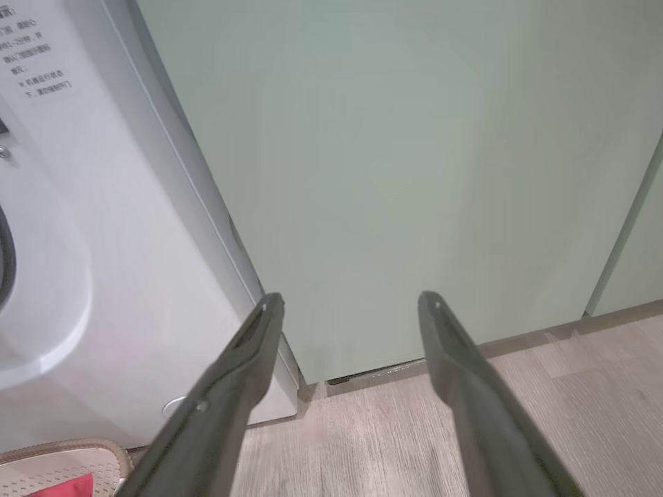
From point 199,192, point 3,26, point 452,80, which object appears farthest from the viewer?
point 199,192

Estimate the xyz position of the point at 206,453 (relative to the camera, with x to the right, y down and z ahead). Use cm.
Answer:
(-2.3, 3.7, 6.0)

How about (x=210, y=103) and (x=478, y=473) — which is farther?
(x=210, y=103)

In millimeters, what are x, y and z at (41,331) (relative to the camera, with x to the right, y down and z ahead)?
(-315, 90, 370)

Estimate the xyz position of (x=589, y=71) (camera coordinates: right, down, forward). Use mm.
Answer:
(213, -147, 273)

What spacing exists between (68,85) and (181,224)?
11.6 cm

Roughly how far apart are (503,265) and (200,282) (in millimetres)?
337

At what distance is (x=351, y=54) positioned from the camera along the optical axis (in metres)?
0.248

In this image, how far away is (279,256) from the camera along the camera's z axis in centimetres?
34.3

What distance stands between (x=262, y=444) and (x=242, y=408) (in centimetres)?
53.5

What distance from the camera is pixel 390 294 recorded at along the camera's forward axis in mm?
396

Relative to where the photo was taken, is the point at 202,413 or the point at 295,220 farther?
the point at 295,220

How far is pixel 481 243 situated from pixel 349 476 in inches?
14.72

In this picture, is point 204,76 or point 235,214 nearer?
point 204,76

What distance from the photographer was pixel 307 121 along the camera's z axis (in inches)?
10.68

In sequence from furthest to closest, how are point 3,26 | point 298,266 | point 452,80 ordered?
point 298,266 → point 452,80 → point 3,26

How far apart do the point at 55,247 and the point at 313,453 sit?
0.426 metres

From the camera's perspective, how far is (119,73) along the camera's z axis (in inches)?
9.20

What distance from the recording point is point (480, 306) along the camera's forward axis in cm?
43.4

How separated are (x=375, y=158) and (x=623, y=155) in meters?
0.257

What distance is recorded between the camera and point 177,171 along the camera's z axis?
279 mm

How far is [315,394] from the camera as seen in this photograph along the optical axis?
57.3 centimetres

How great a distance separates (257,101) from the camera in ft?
0.848
